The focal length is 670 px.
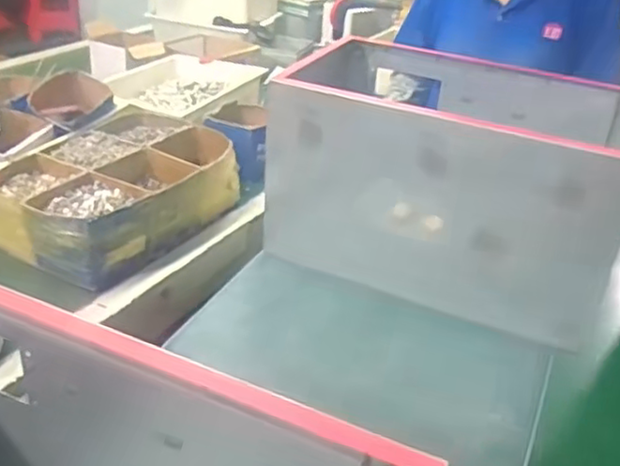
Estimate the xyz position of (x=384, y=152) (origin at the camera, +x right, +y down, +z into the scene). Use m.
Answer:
(0.109, -0.118, 0.978)

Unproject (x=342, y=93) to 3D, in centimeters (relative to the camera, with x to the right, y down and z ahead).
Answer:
(4.8, -20.4, 97.7)

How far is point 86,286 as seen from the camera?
1.030 metres

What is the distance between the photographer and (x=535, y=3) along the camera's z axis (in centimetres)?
125.3

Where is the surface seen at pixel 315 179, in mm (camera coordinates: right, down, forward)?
(9, -82, 1029)

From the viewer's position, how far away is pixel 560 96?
3.646ft

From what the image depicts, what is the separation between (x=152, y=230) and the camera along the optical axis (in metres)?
1.065

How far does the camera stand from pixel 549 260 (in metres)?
0.937

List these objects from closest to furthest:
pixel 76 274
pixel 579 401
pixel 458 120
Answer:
pixel 458 120 → pixel 76 274 → pixel 579 401

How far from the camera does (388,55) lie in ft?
3.979

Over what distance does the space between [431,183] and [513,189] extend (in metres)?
0.114

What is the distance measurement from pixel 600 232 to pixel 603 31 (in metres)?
0.539

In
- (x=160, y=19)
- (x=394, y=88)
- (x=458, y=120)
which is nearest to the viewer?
(x=458, y=120)

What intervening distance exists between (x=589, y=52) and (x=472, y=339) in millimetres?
627

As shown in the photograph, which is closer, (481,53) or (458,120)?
(458,120)

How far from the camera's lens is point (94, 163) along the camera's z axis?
1148 millimetres

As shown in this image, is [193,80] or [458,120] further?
[193,80]

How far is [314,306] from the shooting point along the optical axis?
1011 millimetres

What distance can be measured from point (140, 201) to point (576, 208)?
0.640 m

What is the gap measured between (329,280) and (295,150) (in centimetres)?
20.9

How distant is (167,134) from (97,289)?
15.13 inches

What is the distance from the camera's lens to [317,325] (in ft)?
3.261

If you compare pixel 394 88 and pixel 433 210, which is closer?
pixel 433 210
